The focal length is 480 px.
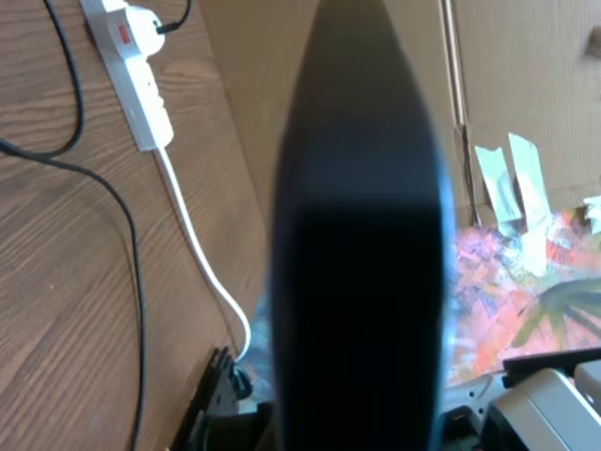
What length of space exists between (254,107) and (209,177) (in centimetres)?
23.8

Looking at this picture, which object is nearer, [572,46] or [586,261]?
[572,46]

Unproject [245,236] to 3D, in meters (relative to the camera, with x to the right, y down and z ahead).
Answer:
(-0.097, 0.020, 0.896)

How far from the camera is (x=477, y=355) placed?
1.131 metres

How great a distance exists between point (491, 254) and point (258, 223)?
508 mm

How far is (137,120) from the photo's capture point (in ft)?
1.862

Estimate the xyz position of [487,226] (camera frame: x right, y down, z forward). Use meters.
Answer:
(0.400, 0.001, 0.996)

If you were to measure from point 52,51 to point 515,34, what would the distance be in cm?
74.7

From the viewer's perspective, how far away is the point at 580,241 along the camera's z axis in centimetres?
98.4

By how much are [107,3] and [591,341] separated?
1.169 m

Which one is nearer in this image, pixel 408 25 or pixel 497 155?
pixel 408 25

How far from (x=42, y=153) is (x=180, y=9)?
456mm

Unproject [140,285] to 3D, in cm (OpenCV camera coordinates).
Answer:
(-16.7, 6.4, 52.9)

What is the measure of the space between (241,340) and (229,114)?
1.396ft

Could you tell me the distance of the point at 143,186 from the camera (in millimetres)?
575

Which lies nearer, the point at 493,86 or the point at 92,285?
the point at 92,285

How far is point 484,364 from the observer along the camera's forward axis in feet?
3.738

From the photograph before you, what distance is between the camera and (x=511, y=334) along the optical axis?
1.097 metres

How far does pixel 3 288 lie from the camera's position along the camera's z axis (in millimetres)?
360

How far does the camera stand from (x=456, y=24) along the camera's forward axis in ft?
2.781

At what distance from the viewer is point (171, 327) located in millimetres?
575

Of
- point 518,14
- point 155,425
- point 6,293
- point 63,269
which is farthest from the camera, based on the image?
point 518,14

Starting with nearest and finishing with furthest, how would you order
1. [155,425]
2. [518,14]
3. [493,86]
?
[155,425] < [518,14] < [493,86]
